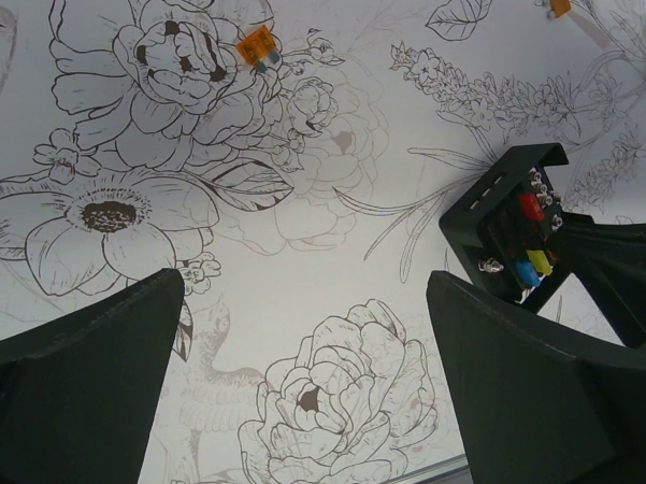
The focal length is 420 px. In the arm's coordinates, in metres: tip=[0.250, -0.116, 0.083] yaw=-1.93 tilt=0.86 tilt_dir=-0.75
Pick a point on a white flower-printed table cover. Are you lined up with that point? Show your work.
White flower-printed table cover: at (130, 153)
Spot straight below the gripper: (235, 246)
Error right in the picture ≈ -0.049 m
Error up in the picture ≈ 0.048 m
Picture right, in the arm's axes = (cos(yaw), sin(yaw)) = (cos(-1.93), sin(-1.93)) = (-0.352, -0.936)
Picture up, in the arm's axes = (-sin(yaw), cos(yaw)) = (0.936, -0.352)
Move = error right · picture right + error up · picture up = -0.049 · (-0.352, -0.936) + 0.048 · (0.936, -0.352) = (0.062, 0.029) m
New position = tip + move = (0.250, -0.116) + (0.062, 0.029) = (0.312, -0.087) m
Distance to move = √(0.062² + 0.029²) = 0.068 m
Lined up (within 0.02 m)? 0.068 ≥ 0.02, so no
